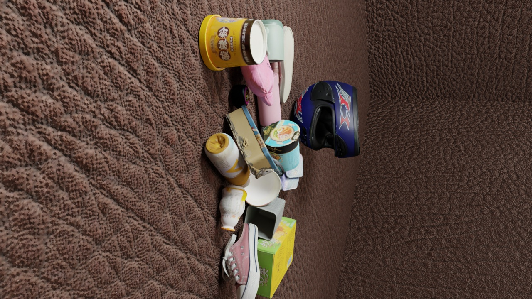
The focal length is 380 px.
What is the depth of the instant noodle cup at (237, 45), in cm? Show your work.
Edge pixels: (199, 42), (267, 42)
Real size ≈ 14.7 cm
Apparent size = 267 - 199 = 68 px
Depth = focal length · real size / apparent size = 380 · 14.7 / 68 = 82.1 cm
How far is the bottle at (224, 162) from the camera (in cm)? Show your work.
Edge pixels: (212, 134), (244, 185)
Real size ≈ 14.3 cm
Apparent size = √((244 - 212)² + (185 - 134)²) = 60 px
Depth = focal length · real size / apparent size = 380 · 14.3 / 60 = 90.6 cm
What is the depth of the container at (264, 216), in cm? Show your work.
Edge pixels: (269, 203), (269, 240)
Real size ≈ 10.9 cm
Apparent size = 240 - 203 = 37 px
Depth = focal length · real size / apparent size = 380 · 10.9 / 37 = 111.9 cm
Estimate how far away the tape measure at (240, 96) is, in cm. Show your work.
Edge pixels: (239, 84), (239, 108)
Real size ≈ 5.9 cm
Apparent size = 108 - 84 = 24 px
Depth = focal length · real size / apparent size = 380 · 5.9 / 24 = 93.4 cm
